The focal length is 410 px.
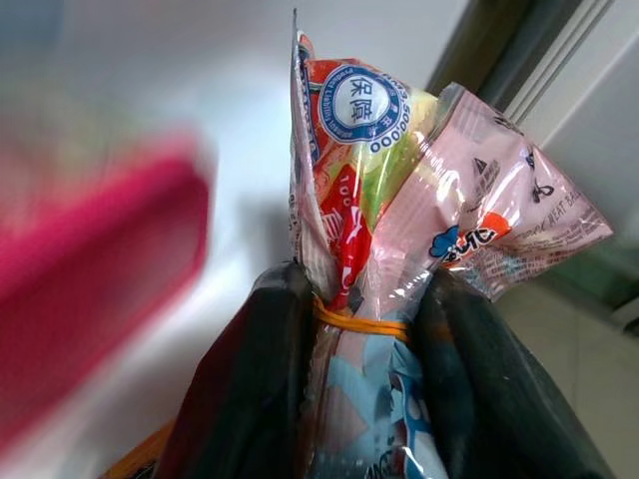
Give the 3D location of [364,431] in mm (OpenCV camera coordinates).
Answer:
(7, 30, 63)

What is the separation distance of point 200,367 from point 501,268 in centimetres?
6.6

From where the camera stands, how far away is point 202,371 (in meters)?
0.062

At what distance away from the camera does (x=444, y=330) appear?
0.228 feet

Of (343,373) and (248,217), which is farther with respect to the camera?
(248,217)

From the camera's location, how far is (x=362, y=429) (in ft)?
0.208

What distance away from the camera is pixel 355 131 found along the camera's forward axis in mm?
80

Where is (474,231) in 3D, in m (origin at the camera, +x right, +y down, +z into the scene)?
(0.031, -0.002, 0.083)

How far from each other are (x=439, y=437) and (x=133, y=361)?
0.372ft

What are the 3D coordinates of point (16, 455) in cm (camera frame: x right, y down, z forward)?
(-8.7, 6.1, 11.5)

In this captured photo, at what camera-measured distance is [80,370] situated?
0.133 metres

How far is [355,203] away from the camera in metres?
0.077

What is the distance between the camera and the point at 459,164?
84 mm

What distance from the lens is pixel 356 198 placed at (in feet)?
0.253

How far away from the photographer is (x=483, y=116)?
0.089 metres

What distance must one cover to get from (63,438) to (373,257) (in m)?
0.112

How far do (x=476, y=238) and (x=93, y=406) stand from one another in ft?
0.412

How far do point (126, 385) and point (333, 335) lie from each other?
9.6 cm

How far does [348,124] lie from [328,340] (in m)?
0.042

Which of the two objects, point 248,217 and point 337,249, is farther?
point 248,217

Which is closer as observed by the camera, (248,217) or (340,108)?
(340,108)
